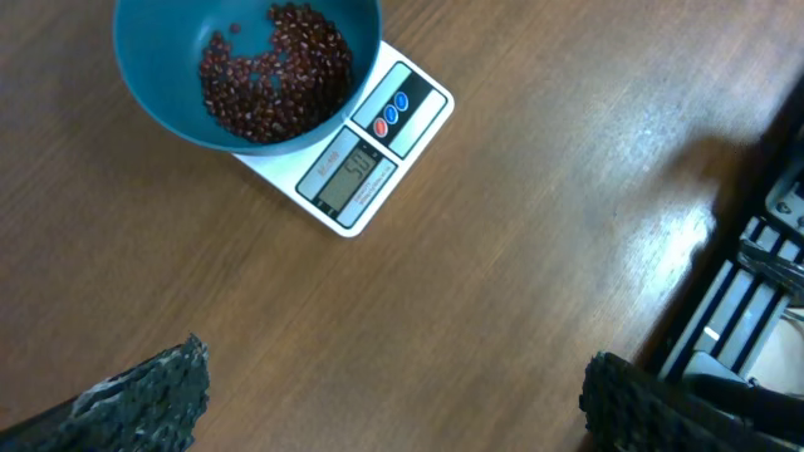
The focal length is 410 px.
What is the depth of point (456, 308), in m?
0.34
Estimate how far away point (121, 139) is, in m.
0.34
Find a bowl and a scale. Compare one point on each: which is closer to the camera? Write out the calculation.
Bowl: pixel (166, 29), depth ≈ 28.9 cm
Scale: pixel (339, 177), depth ≈ 32.9 cm
Comparison: 28.9 < 32.9
Closer to the camera: bowl
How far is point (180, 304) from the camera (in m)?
0.33
